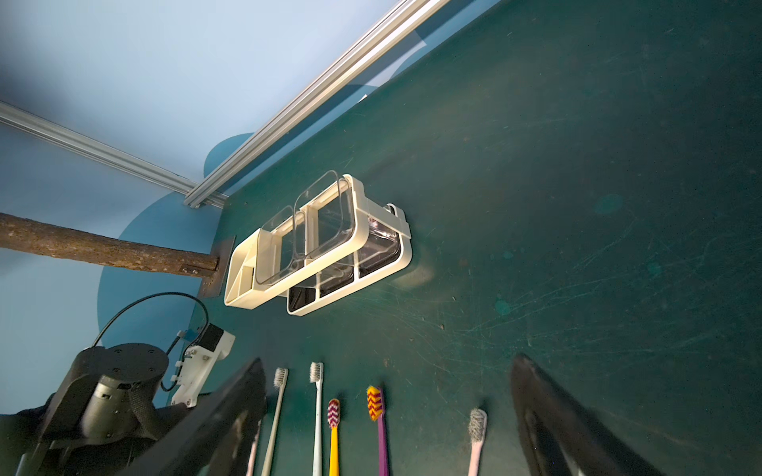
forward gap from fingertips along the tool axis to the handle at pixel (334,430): 111 millimetres
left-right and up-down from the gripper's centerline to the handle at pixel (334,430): left: 55 millimetres / down: 248 millimetres
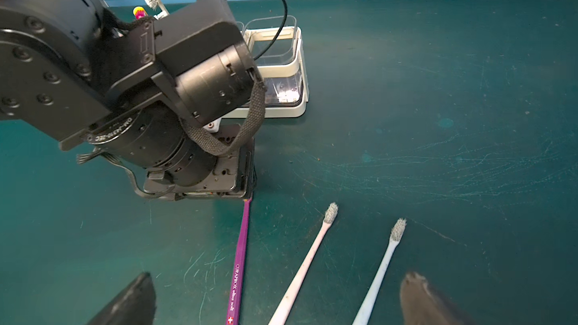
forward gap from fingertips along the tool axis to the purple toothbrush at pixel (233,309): 117 millimetres
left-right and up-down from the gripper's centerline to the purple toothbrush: left: 44 millimetres / down: 194 millimetres
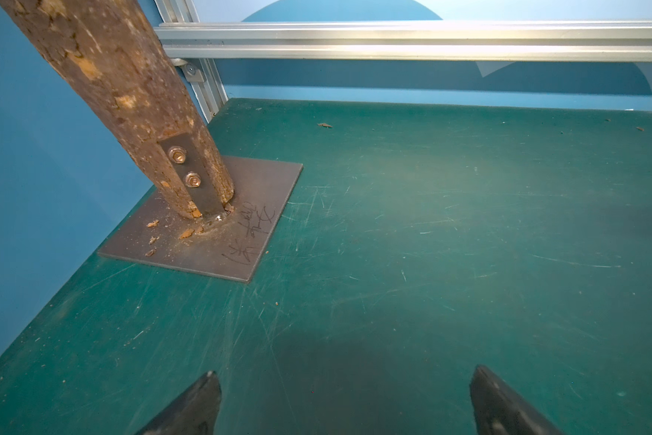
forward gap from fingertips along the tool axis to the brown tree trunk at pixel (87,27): 85 millimetres
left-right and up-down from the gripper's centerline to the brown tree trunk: left: 121 millimetres / up: 115 millimetres
